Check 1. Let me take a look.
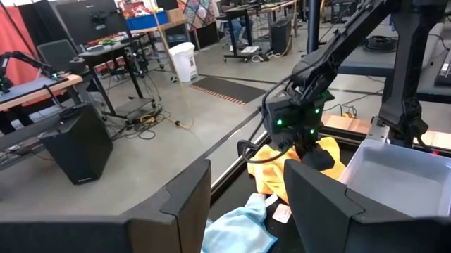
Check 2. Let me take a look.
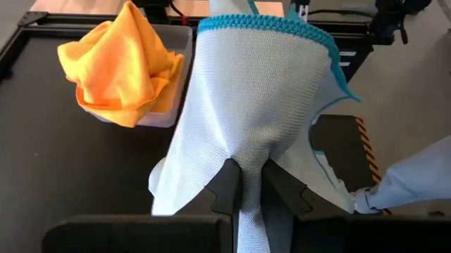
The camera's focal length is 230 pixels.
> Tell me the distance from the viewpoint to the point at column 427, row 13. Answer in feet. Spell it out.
seven feet
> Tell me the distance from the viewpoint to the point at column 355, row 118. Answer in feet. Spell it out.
five feet
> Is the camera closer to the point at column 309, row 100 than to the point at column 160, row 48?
yes
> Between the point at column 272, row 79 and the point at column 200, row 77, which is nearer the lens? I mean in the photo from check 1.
the point at column 272, row 79
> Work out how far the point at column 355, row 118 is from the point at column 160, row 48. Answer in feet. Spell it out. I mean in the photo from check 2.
five feet
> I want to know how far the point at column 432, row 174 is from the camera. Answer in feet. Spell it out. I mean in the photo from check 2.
two feet
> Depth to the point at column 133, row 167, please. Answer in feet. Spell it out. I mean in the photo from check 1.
eight feet
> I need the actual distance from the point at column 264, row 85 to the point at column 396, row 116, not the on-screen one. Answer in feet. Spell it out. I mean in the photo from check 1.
ten feet
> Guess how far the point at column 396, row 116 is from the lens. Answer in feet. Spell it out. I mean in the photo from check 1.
two feet
